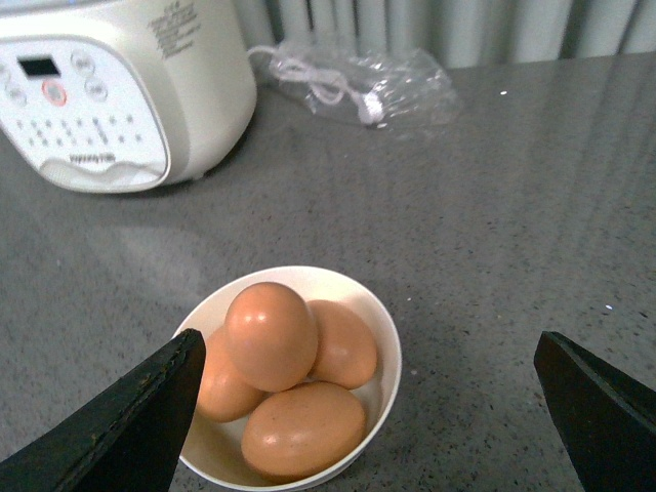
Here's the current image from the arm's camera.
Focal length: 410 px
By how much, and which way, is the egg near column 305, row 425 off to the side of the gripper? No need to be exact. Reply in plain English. The off-center distance of the egg near column 305, row 425 from the gripper centerline is 18 millimetres to the left.
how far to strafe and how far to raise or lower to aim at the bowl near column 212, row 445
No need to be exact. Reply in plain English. Centering the claw on the bowl means moving it 63 millimetres to the left and 106 millimetres down.
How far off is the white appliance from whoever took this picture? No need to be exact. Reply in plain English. The estimated depth of the white appliance from the camera is 306 millimetres.
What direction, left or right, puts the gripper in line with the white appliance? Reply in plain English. From the hand's current position, the white appliance is to the left.
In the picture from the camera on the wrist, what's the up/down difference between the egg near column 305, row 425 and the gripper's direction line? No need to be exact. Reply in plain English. The vertical component of the egg near column 305, row 425's offset from the gripper axis, in the wrist image, is 82 millimetres down.
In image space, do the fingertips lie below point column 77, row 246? Yes.
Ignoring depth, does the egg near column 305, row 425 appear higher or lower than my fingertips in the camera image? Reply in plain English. In the camera image, the egg near column 305, row 425 appears lower than the fingertips.
